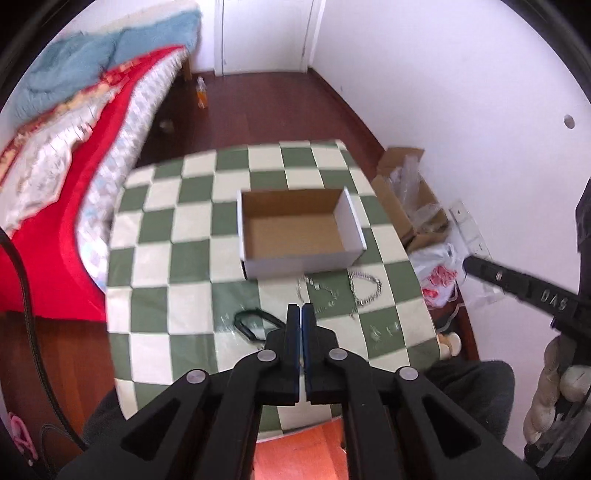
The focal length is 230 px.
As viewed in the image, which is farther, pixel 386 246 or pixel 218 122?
pixel 218 122

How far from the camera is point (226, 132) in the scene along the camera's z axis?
1.20 metres

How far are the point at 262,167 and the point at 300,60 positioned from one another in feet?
7.08

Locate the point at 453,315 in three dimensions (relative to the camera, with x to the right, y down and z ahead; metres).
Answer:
(0.711, 0.295, 0.821)

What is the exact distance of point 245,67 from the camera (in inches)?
65.54

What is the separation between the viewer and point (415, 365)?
1.053 feet

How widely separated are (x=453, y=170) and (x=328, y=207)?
29.14 inches

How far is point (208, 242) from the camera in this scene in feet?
1.23

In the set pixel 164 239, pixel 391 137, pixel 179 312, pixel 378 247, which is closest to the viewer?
pixel 179 312

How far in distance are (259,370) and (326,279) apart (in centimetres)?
31.0

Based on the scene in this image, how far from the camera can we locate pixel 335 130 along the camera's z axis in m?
1.35

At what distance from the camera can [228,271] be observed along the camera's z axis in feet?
1.17

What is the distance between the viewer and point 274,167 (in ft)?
1.56

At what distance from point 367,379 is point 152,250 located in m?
0.41

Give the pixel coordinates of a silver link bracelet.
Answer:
[365, 288]

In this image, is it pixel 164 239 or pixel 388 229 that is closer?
pixel 164 239

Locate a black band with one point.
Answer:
[254, 324]

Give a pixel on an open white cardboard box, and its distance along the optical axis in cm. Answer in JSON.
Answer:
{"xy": [301, 228], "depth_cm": 41.2}

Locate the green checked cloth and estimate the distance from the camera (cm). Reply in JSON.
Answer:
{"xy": [166, 266], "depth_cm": 34.3}

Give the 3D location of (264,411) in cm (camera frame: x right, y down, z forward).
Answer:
(-4.6, 23.3, 26.6)

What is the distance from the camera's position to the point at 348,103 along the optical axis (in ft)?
4.66
